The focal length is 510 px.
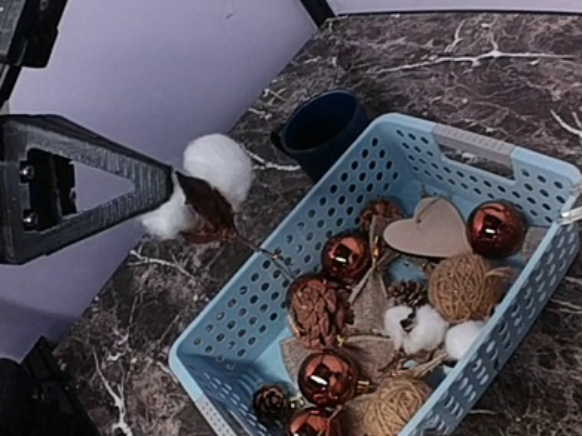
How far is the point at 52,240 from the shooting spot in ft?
0.667

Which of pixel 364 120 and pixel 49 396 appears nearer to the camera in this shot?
pixel 364 120

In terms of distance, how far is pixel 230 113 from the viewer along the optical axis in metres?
0.820

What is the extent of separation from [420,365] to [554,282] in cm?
11.7

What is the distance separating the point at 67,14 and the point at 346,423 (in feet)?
1.994

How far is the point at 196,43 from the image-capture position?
0.749 metres

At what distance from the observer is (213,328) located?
0.423m

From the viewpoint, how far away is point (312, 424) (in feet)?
1.153

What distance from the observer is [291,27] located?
2.805 feet

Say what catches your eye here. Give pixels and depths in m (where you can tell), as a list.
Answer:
- dark cup (314,129)
- cotton sprig (210,174): 0.212 m

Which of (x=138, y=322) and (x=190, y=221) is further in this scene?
(x=138, y=322)

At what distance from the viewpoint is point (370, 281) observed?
42.4cm

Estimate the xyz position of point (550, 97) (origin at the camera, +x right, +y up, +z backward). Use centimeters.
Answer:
(26.8, 12.3, -46.9)

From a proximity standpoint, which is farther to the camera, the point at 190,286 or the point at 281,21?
the point at 281,21

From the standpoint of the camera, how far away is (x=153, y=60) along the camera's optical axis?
2.332ft

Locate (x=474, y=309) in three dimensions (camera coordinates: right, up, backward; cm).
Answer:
(12.8, -6.4, -33.7)

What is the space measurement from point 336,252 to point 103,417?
0.329 m

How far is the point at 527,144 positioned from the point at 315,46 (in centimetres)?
43.7
